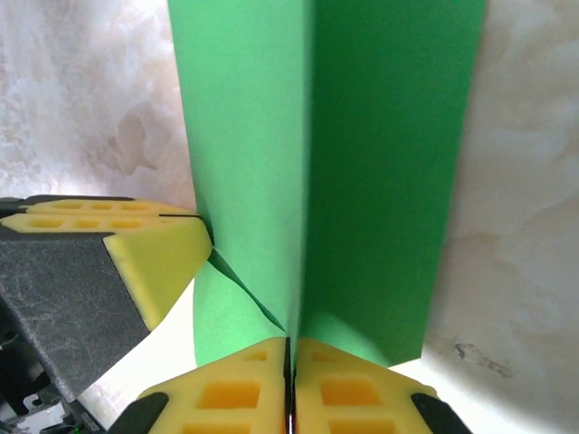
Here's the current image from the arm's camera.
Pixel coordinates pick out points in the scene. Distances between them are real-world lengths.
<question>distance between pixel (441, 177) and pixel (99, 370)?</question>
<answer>approximately 0.118 m</answer>
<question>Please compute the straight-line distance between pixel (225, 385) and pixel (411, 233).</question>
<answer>approximately 0.051 m</answer>
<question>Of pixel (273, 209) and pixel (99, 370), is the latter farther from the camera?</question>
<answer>yes</answer>
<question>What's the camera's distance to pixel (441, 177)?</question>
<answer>approximately 0.076 m</answer>
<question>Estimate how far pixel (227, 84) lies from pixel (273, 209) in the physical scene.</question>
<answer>approximately 0.039 m</answer>
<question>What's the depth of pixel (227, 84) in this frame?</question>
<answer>approximately 0.099 m</answer>
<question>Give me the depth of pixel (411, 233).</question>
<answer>approximately 0.080 m</answer>
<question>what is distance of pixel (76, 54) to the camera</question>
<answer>approximately 0.181 m</answer>
